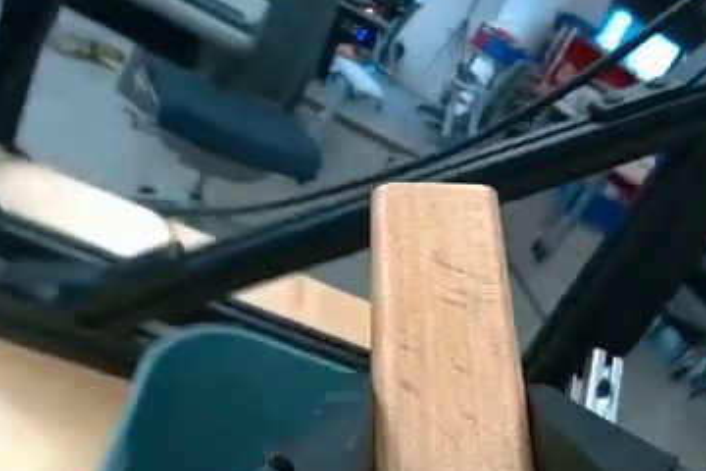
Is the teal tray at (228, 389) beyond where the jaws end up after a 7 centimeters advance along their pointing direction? Yes.
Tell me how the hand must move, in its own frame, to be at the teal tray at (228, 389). 6.7 centimeters left, 4.5 centimeters down, 9.8 centimeters forward.
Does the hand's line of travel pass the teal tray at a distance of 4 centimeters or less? No.
